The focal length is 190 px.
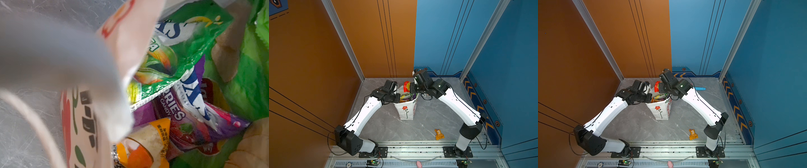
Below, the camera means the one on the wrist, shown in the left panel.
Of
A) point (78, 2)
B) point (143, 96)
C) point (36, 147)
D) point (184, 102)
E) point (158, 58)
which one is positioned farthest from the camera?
point (78, 2)

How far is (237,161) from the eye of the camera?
17.6 cm

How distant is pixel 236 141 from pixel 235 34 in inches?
3.45

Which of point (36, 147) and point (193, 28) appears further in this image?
point (36, 147)

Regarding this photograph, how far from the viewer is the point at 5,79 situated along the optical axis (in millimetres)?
255

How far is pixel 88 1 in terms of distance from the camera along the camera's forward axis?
343 millimetres

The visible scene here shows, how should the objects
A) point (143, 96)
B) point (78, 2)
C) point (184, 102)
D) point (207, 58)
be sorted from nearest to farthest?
point (143, 96)
point (184, 102)
point (207, 58)
point (78, 2)

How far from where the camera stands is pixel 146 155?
15.8 cm

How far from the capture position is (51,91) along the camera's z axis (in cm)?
28.4

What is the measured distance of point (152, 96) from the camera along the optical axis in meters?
0.155

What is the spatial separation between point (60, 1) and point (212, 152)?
311 mm

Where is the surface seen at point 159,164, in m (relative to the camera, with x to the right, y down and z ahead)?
(0.021, 0.068, 0.170)

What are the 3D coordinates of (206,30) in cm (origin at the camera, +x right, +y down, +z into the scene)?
(5.5, -3.9, 17.1)

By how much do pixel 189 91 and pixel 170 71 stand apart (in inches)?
1.51

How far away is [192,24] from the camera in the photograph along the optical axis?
180 mm

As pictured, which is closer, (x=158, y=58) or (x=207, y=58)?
(x=158, y=58)

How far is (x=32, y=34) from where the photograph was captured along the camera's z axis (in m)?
0.280

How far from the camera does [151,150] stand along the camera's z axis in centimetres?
16.1

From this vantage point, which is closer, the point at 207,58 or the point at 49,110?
the point at 207,58

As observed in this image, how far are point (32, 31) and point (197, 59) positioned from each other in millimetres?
251

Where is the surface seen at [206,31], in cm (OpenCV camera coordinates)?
(5.5, -3.8, 17.0)

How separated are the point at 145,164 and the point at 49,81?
0.196m

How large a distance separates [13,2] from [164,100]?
283 millimetres
